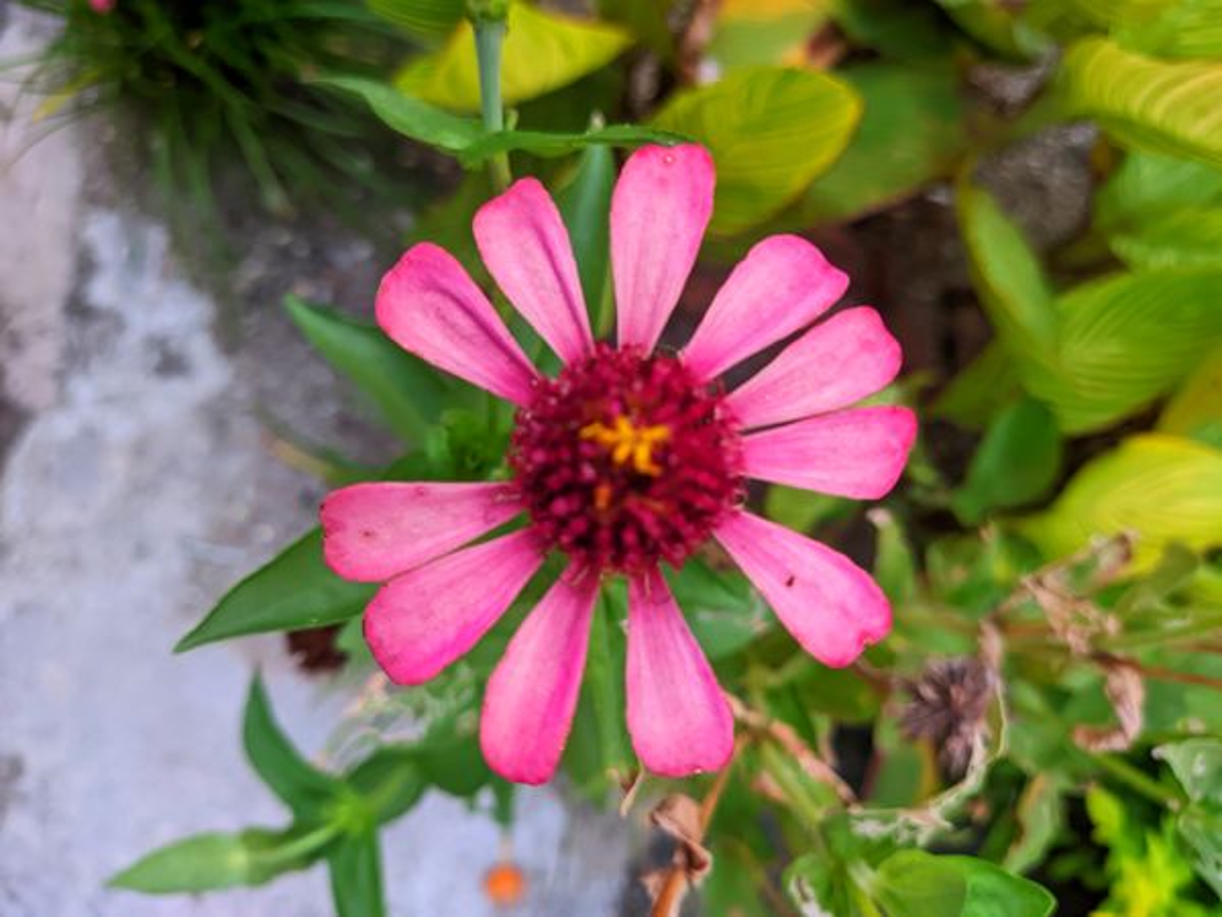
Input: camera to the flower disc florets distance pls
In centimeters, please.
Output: 16.3
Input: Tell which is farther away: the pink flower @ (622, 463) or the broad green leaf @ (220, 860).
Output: broad green leaf
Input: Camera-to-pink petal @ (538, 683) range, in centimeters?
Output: 16.1
